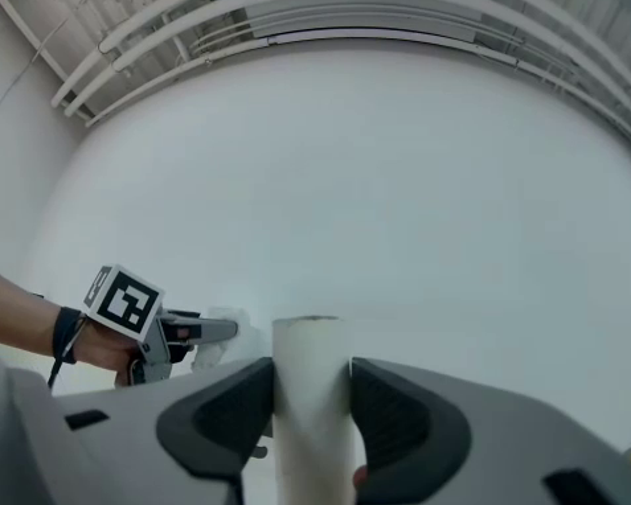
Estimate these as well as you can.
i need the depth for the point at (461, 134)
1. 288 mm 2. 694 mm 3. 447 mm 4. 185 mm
3. 447 mm
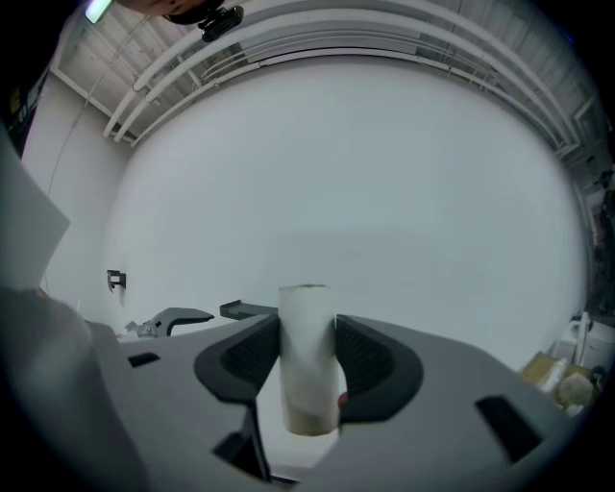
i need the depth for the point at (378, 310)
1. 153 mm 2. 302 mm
2. 302 mm
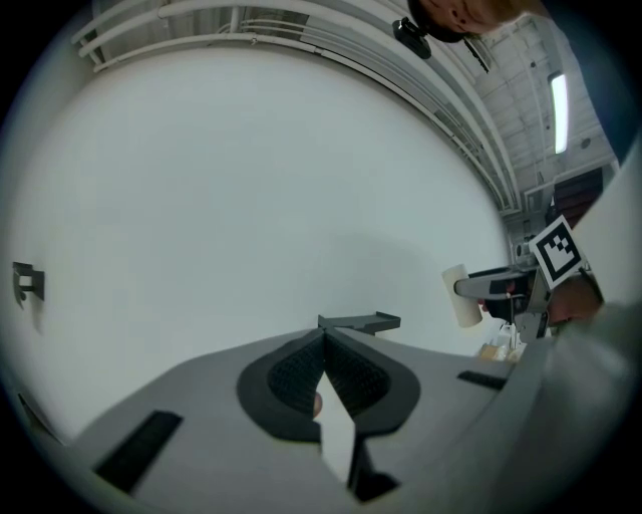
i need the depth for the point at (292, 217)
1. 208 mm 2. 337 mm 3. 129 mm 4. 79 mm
2. 337 mm
